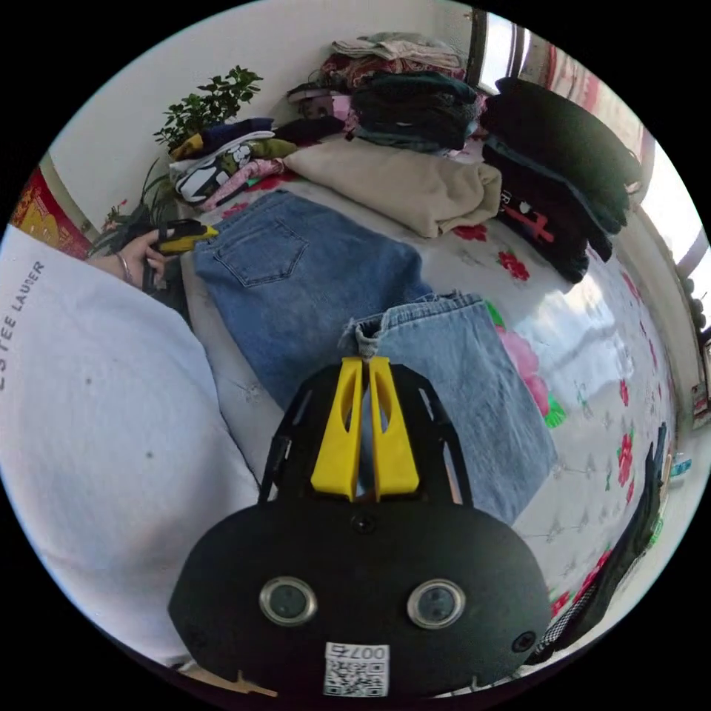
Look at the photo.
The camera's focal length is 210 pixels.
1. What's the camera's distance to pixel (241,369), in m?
around 0.299 metres
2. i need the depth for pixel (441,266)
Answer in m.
around 0.366 metres
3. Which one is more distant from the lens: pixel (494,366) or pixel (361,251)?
pixel (361,251)
